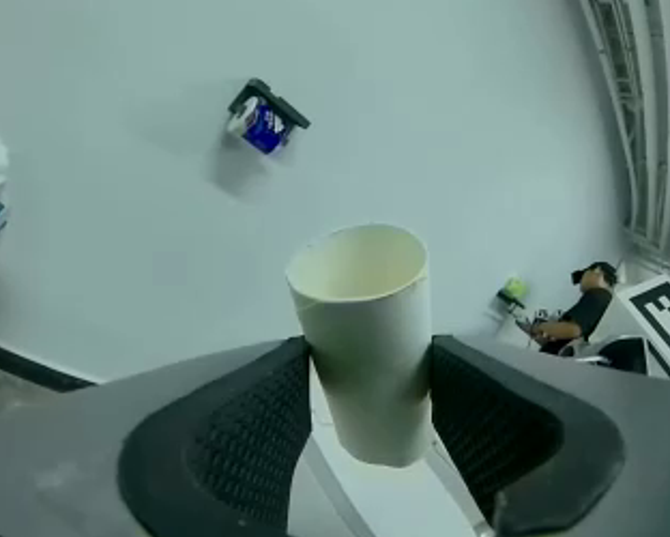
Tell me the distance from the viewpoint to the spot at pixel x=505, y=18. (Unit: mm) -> 927 millimeters or so.
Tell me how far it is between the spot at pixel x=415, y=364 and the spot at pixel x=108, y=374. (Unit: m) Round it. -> Around 1.18 meters, point to point.
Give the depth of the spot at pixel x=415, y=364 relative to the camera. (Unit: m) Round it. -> Estimated at 0.10 meters.
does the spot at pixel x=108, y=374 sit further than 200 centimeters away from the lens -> Nope.
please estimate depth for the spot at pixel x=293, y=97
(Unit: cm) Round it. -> The depth is 77 centimeters.
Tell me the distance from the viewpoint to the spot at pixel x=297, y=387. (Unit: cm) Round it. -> That's 10 centimeters.
